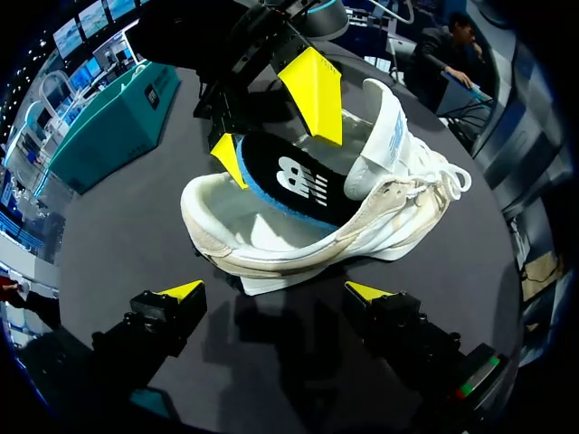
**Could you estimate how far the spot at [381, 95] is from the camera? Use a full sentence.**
In camera coordinates, the spot at [381, 95] has a depth of 70 mm.

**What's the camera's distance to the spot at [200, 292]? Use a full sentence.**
From where the picture was taken, the spot at [200, 292] is about 94 mm away.

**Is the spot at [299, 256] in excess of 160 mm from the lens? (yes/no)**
no

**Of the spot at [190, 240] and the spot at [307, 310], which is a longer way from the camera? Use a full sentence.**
Of the spot at [190, 240] and the spot at [307, 310], the more remote from the camera is the spot at [190, 240].

